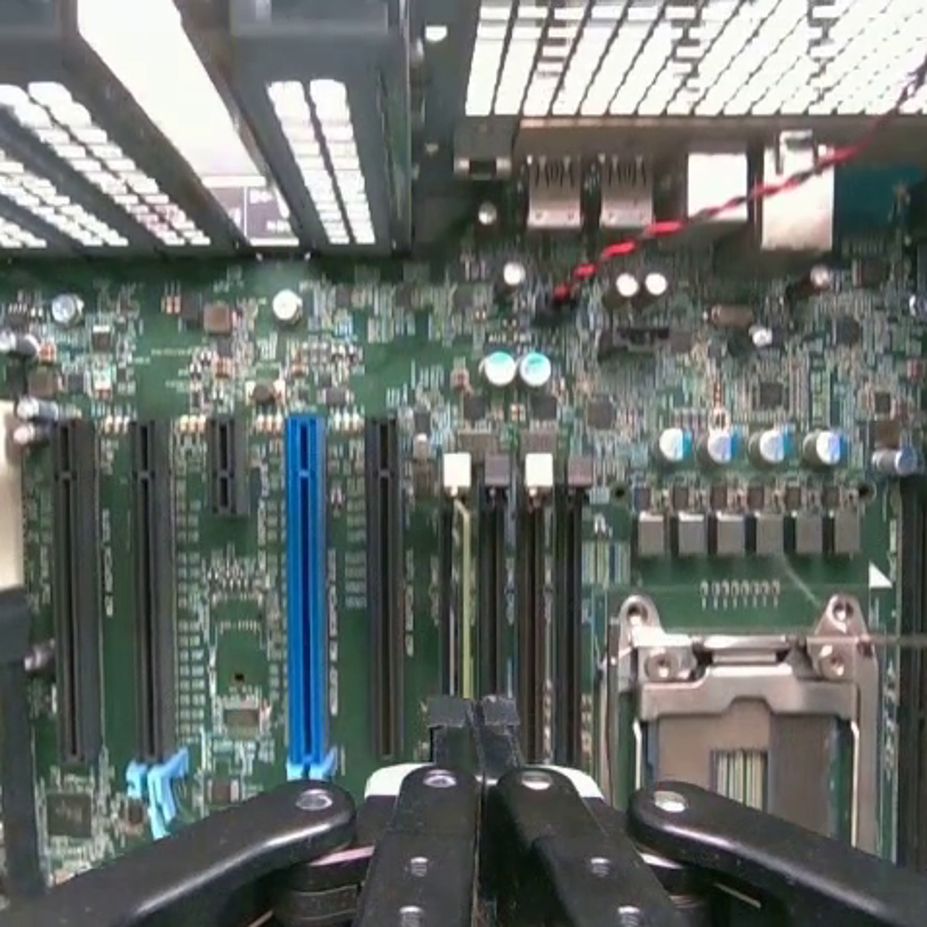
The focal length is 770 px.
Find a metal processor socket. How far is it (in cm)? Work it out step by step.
Location: (765, 718)
Edges: (636, 721), (876, 723)
Size in the image = √((876 − 636)² + (723 − 721)²) = 240 px
Physical size ≈ 6.6 cm
Depth = focal length × physical size / size in the image = 770 × 6.6 / 240 = 21.2 cm
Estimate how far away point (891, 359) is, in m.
0.204
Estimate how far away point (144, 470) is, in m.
0.196
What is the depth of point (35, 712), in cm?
20.5
